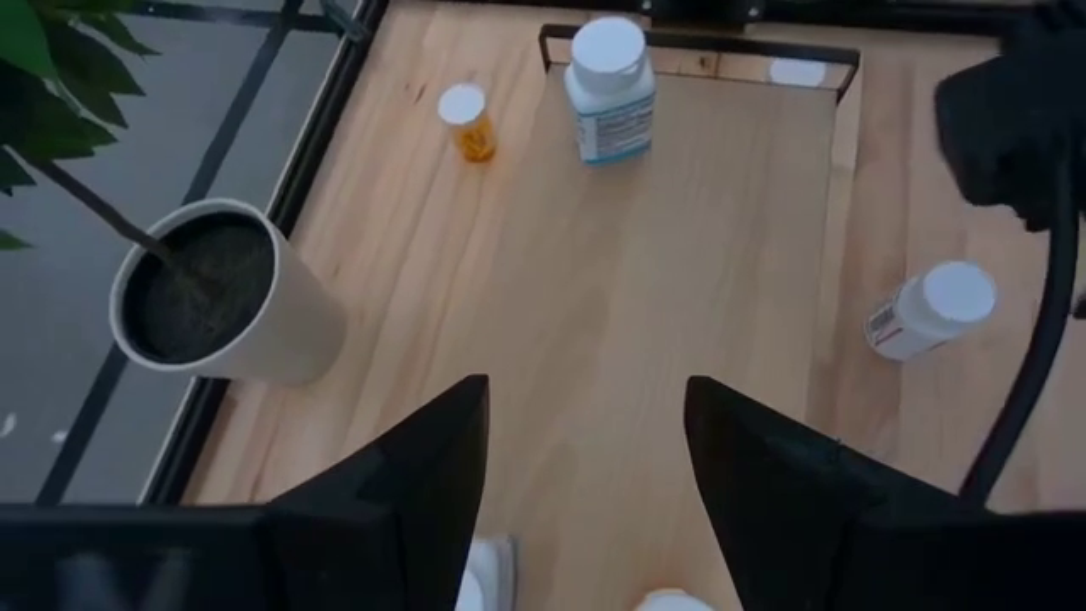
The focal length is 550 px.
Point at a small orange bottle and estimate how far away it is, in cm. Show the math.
Pixel: (462, 107)
Opposite edges: (457, 86), (475, 162)
Size in pixels = sqrt((475 - 457)**2 + (162 - 86)**2) = 78 px
Real size ~ 7.3 cm
Distance from the camera = focal length * real size / size in pixels = 550 * 7.3 / 78 = 51.5 cm
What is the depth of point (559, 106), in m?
0.379
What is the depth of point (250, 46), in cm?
197.1
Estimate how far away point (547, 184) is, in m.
0.362
